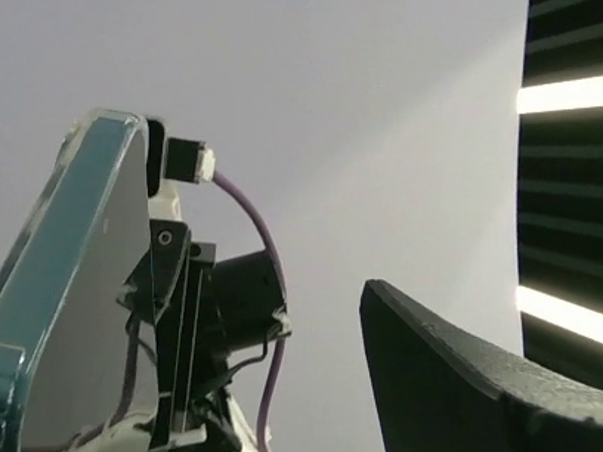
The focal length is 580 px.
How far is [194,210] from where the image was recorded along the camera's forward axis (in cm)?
80.0

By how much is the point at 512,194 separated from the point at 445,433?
3.077 ft

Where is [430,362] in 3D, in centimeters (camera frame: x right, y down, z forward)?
(2.1, 2.3, 10.0)

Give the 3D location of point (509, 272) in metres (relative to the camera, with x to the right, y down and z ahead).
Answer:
(0.334, 0.075, 0.984)

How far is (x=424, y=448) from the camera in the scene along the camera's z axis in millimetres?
103

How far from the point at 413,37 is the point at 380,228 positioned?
0.287 metres

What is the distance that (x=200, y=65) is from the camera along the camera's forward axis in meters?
0.779

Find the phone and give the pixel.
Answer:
[46,331]

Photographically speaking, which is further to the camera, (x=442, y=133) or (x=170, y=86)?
(x=442, y=133)

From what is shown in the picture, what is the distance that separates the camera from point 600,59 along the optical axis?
2.363 m

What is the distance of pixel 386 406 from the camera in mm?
129

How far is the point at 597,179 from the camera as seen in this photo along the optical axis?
2422 mm

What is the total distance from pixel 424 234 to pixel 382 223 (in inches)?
2.95

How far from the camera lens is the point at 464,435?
0.086 metres

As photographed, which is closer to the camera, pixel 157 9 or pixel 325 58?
pixel 157 9

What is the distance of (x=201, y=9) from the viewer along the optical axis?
770mm

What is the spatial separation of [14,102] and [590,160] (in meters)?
2.315
